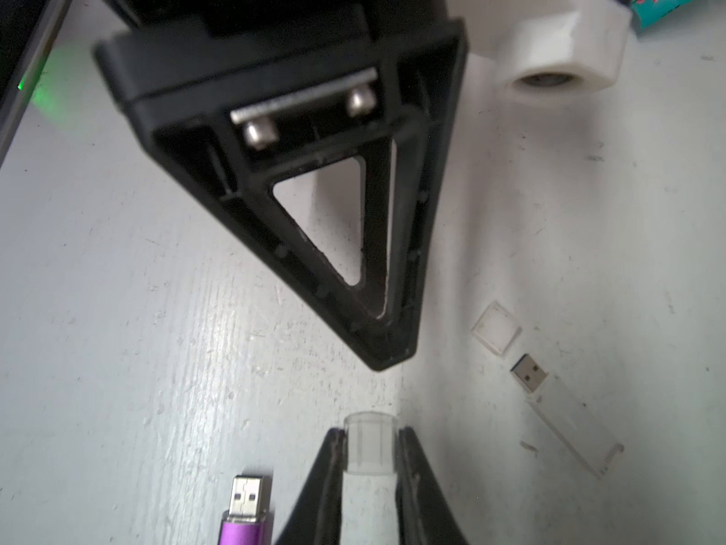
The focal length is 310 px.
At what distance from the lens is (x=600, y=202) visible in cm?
17.3

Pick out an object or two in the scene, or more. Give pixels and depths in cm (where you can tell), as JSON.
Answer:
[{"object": "tabletop", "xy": [125, 330], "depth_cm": 15.1}, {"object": "purple usb drive", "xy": [243, 512], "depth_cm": 12.8}, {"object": "clear cap", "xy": [371, 451]}]

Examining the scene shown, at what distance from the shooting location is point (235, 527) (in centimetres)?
12.5

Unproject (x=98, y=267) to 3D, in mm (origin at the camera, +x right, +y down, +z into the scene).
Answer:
(-135, -3, 159)

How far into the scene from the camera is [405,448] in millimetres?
83

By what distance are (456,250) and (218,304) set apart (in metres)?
0.13

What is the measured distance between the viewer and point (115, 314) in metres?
0.15

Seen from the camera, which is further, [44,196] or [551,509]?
[44,196]

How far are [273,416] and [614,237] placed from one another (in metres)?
0.20

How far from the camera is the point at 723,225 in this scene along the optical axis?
170mm

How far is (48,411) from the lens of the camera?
0.465 feet

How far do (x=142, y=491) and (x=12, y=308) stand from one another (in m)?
0.11

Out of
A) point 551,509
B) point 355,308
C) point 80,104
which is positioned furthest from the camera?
point 80,104

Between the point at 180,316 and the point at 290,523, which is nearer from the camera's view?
the point at 290,523

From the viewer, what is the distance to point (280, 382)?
14.6cm

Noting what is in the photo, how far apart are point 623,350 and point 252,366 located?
0.18 metres

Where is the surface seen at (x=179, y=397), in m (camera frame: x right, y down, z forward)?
(-0.085, 0.054, 0.144)

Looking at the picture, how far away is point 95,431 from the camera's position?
0.458 ft
